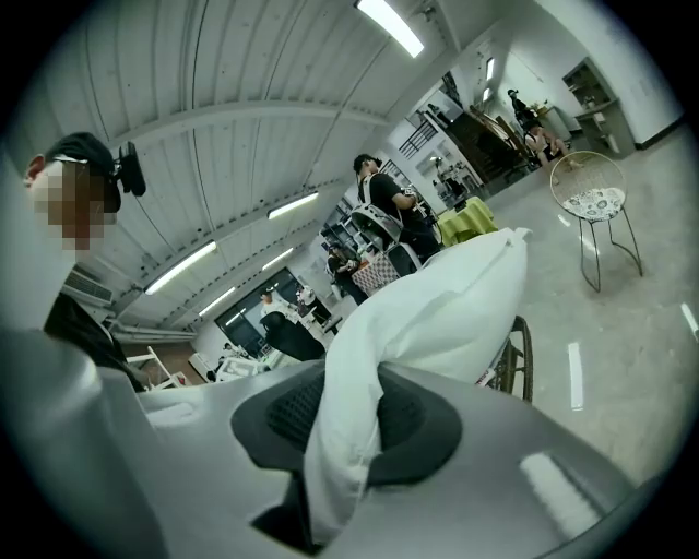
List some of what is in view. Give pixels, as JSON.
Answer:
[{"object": "wire chair", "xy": [595, 207]}]

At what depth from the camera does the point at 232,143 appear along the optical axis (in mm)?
1281

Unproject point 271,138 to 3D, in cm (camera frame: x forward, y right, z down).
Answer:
(160.0, -97.8, -180.8)

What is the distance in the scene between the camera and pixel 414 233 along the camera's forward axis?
4.057 feet

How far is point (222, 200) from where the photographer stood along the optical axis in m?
1.89

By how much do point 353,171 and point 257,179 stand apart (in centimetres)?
277.2

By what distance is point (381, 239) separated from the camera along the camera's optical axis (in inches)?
58.12

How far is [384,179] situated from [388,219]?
1.094ft

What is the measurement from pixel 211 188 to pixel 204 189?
0.292 ft

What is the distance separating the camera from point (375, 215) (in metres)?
1.21

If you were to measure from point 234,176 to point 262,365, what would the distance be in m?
2.50

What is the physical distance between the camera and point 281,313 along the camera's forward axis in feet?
5.14

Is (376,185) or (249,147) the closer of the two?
(376,185)

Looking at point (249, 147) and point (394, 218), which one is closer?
point (394, 218)

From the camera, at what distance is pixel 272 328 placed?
1336 mm

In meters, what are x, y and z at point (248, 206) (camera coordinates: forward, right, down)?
(2.477, -1.735, -1.274)

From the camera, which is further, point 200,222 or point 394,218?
point 200,222

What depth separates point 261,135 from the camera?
1471 mm
